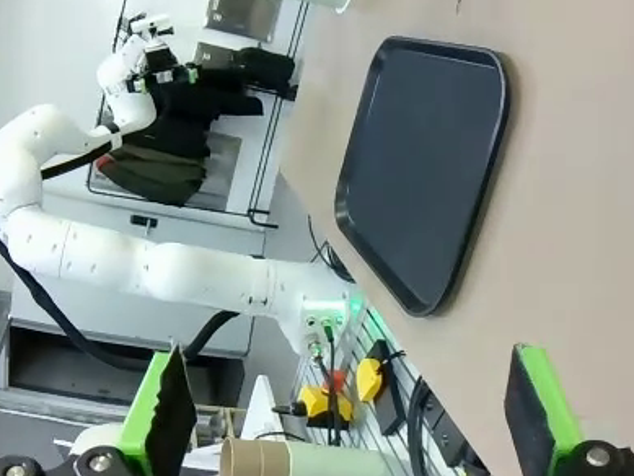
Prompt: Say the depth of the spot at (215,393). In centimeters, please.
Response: 529.4

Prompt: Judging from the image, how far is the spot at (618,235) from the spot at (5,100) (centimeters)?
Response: 449.7

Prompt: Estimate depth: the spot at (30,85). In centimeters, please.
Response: 392.6

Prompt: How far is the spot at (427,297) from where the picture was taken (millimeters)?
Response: 562

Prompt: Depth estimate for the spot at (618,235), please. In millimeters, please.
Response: 348

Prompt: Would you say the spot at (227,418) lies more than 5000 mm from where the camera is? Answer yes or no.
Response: No.

